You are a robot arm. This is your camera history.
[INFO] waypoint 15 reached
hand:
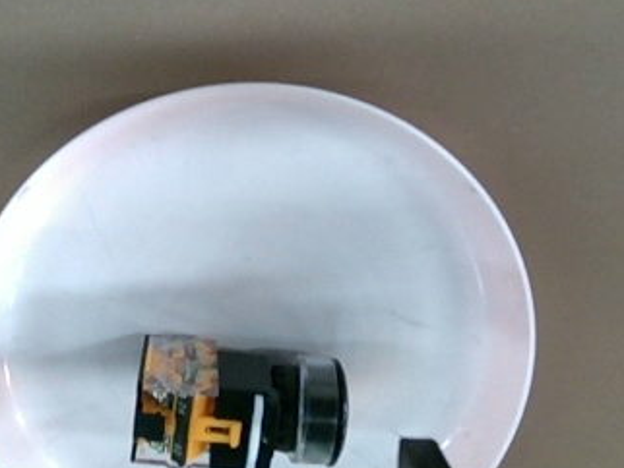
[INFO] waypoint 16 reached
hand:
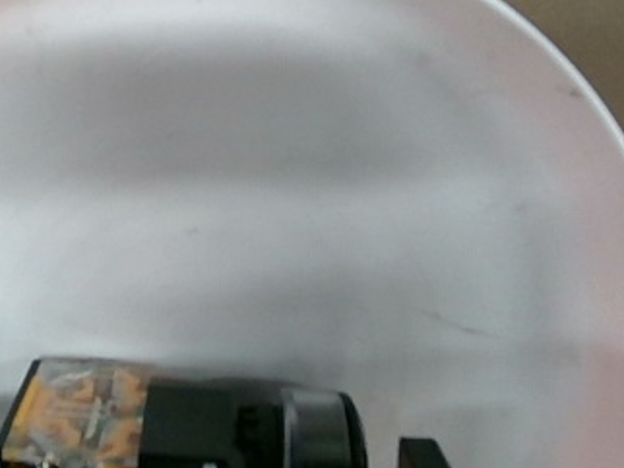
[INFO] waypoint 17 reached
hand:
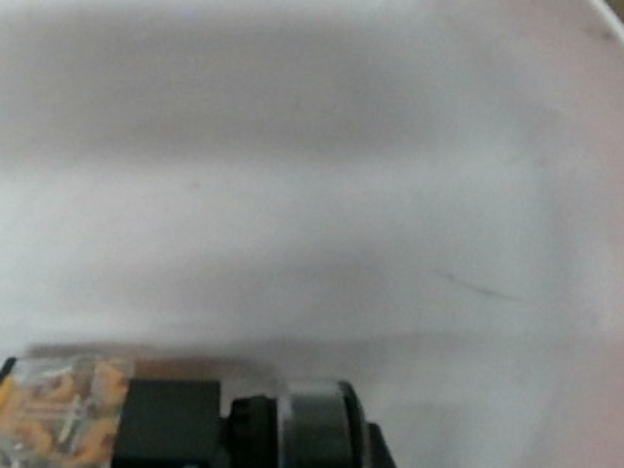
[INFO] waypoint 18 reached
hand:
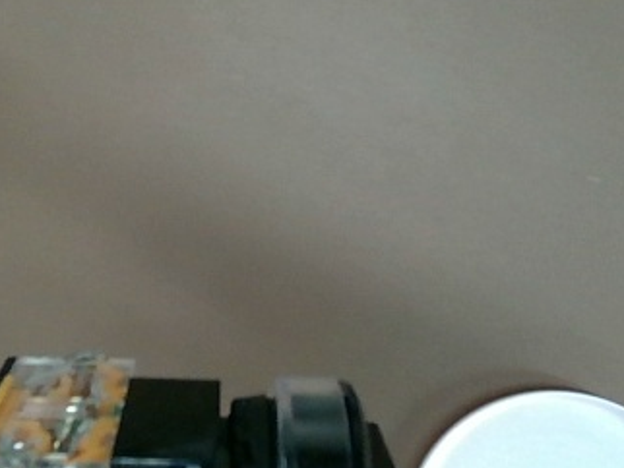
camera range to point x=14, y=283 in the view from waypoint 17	13.8 centimeters
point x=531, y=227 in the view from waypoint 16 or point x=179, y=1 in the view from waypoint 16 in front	Point x=179, y=1 in the view from waypoint 16
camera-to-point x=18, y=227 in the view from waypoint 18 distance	51.1 centimeters
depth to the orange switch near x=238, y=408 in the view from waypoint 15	22.9 centimeters
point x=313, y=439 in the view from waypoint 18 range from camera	12.8 centimeters
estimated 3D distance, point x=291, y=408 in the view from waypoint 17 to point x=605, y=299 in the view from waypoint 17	6.3 centimeters
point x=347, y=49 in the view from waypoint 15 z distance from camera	23.6 centimeters
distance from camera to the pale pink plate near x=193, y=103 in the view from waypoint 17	13.1 centimeters
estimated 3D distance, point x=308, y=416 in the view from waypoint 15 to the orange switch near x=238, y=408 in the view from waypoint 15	2.3 centimeters
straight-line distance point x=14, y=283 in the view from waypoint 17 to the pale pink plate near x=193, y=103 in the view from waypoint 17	4.9 centimeters
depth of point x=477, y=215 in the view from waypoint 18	50.8 centimeters
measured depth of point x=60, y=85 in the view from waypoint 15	22.7 centimeters
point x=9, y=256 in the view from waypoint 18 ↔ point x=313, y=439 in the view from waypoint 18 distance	44.2 centimeters
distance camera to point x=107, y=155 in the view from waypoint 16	14.5 centimeters
